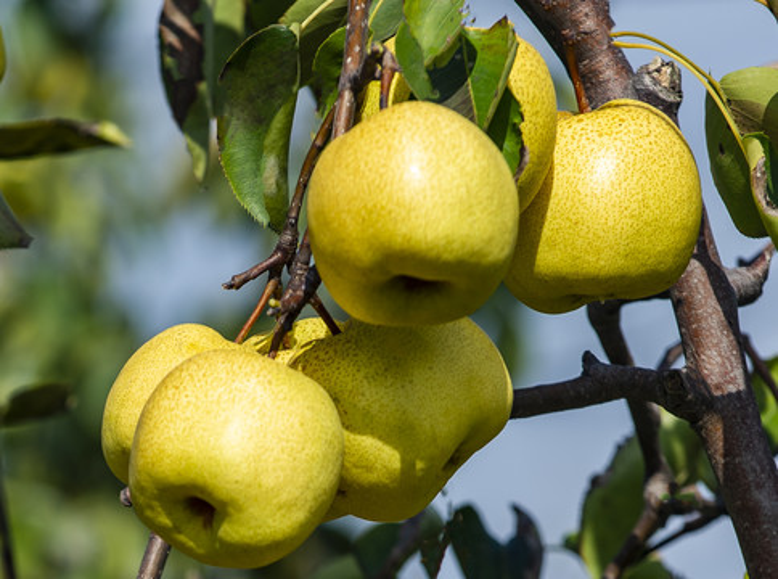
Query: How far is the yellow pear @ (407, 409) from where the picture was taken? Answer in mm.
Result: Somewhere near 545 millimetres.
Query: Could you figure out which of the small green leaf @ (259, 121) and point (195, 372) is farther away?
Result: It's the small green leaf @ (259, 121).
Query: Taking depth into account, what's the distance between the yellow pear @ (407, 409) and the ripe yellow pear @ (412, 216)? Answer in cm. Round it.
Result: About 8 centimetres apart.
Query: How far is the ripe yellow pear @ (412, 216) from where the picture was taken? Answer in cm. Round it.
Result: It's 50 centimetres away.
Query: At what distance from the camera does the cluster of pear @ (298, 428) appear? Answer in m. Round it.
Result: It's roughly 0.51 metres from the lens.
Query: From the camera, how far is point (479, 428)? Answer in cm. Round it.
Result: Approximately 58 centimetres.
